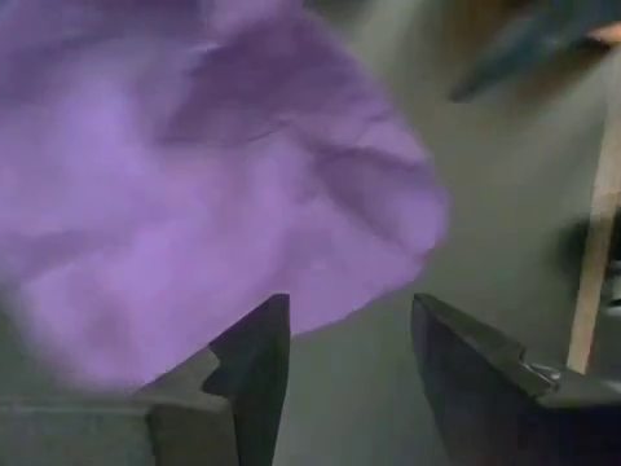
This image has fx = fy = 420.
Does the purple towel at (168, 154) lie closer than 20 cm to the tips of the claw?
yes
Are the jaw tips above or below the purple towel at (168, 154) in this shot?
below
